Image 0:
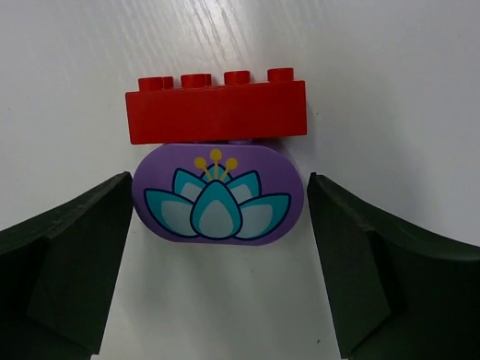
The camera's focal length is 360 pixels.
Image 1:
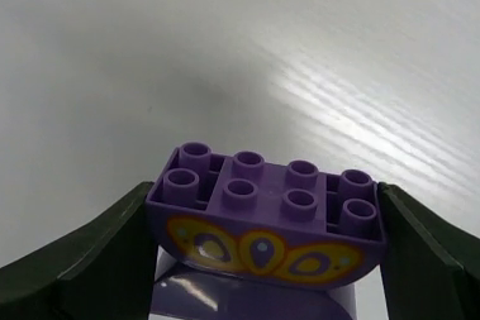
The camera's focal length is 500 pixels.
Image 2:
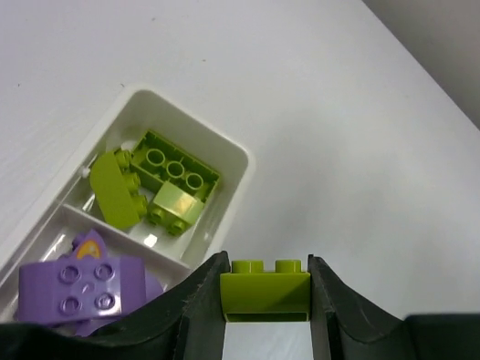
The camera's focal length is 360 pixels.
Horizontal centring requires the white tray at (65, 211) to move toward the right.
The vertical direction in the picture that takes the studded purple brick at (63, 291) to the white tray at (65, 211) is up.
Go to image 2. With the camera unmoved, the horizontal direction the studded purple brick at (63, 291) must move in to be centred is right.
